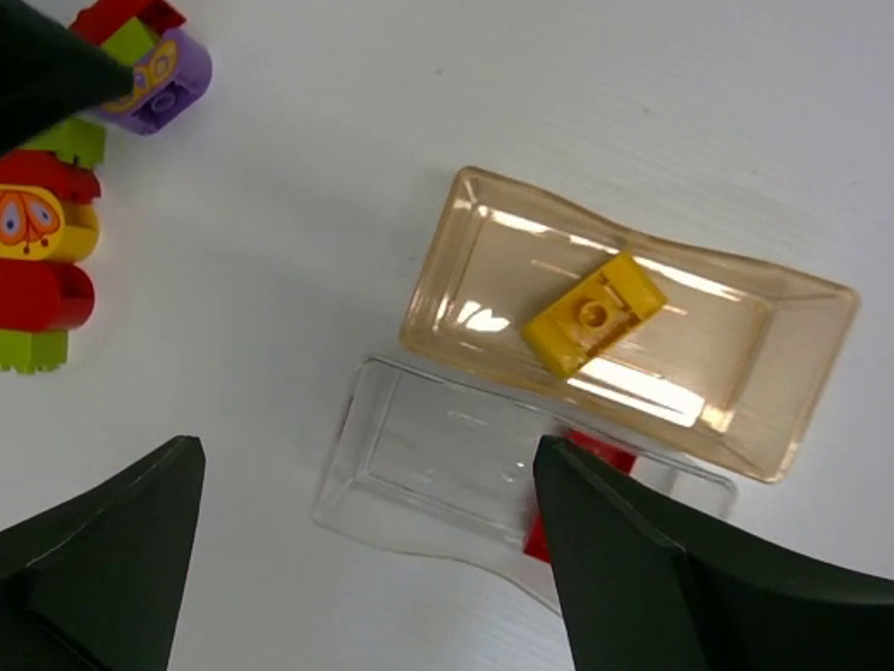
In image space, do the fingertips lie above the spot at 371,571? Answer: Yes
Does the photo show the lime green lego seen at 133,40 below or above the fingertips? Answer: Above
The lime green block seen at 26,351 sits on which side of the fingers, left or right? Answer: Left
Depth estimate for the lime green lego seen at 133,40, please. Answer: ~13.2 inches
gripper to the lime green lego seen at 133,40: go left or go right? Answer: Left
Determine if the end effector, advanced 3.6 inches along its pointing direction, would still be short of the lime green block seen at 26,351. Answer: Yes
